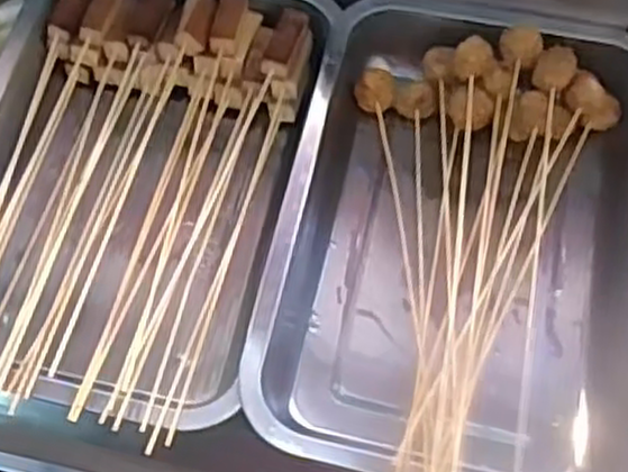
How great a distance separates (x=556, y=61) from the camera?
533 millimetres

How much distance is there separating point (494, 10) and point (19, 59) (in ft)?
1.000

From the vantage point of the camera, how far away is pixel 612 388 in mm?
477

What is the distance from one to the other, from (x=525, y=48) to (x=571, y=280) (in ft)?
0.474

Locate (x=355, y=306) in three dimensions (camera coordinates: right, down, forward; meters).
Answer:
(0.025, 0.043, 0.518)

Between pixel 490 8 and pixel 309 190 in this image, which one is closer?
pixel 309 190

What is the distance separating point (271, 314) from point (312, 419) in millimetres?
70

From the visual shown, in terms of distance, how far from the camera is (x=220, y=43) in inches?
21.36

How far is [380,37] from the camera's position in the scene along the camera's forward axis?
58.3 cm

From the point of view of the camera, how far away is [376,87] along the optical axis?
22.01 inches

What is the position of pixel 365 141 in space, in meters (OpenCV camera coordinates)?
(0.033, -0.062, 0.563)

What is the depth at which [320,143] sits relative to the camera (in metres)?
0.509

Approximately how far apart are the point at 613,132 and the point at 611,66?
1.84 inches

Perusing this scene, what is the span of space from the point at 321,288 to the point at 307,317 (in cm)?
2.4

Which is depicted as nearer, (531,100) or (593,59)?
(531,100)

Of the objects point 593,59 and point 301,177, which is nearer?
point 301,177

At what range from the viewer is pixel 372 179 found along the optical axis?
55.7cm

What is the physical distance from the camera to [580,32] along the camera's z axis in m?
0.555

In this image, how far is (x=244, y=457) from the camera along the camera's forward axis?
0.576m

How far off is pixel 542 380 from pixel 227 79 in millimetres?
268

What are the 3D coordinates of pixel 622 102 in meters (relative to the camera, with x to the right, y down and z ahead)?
(0.198, -0.085, 0.563)
